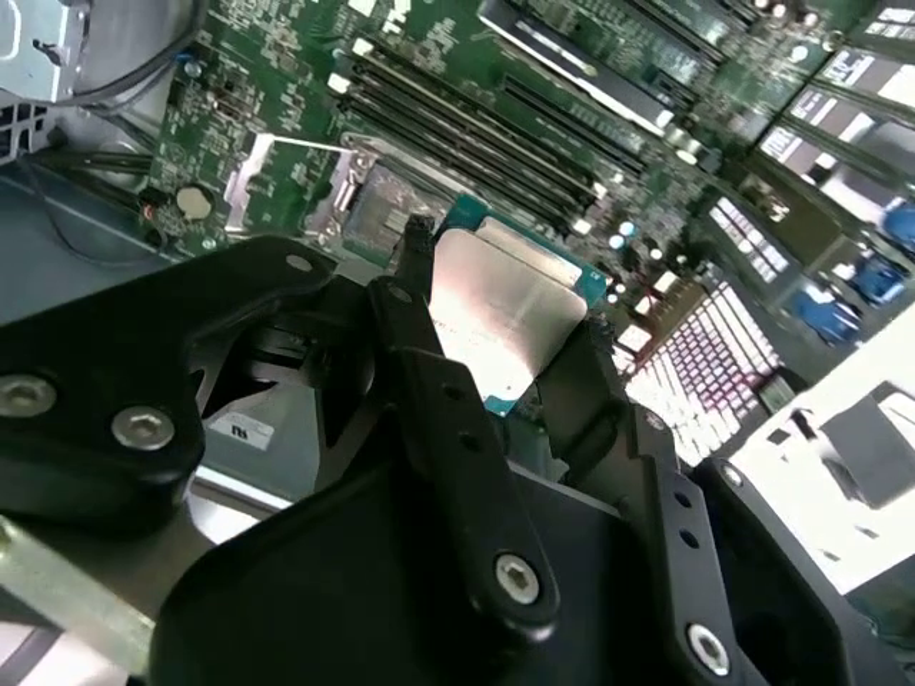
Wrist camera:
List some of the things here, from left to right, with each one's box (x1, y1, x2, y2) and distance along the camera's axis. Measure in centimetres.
black cable: [30, 0, 209, 107]; 25.1 cm
black cable: [92, 110, 157, 151]; 33.0 cm
green computer motherboard: [147, 0, 869, 276]; 30.9 cm

